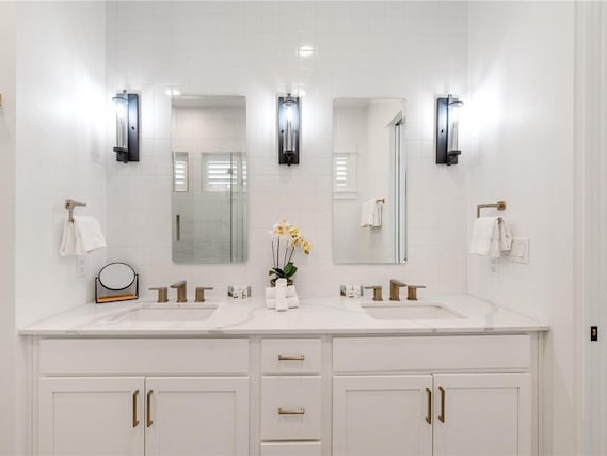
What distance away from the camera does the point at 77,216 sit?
1.66 m

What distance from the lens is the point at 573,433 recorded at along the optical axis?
4.58 feet

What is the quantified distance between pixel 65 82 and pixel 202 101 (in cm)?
70

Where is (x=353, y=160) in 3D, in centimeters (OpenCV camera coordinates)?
(31, -42, 209)

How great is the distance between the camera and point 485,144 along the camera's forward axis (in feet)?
6.57

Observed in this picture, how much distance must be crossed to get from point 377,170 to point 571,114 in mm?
955

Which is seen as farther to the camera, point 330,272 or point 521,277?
point 330,272

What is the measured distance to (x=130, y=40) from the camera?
79.3 inches

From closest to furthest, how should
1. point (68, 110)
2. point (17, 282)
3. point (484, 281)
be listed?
1. point (17, 282)
2. point (68, 110)
3. point (484, 281)

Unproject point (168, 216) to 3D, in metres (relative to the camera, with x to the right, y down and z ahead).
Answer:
(-0.85, -0.07, 2.04)

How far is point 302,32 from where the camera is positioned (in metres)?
2.09

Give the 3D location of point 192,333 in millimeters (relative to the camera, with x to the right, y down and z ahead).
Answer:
(-475, 451, 1401)

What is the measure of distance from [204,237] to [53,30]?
1.27 meters

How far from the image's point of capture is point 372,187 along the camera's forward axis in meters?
2.11

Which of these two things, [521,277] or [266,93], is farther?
[266,93]

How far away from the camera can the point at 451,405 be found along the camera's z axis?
148cm

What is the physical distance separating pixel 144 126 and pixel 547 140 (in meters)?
2.14

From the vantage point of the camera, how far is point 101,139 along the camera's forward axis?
1.98m

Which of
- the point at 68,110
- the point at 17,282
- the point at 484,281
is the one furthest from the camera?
the point at 484,281

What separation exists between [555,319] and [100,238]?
2178 mm

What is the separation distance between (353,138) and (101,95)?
157 centimetres

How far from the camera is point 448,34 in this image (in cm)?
215

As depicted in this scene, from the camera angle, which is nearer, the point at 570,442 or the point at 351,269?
the point at 570,442
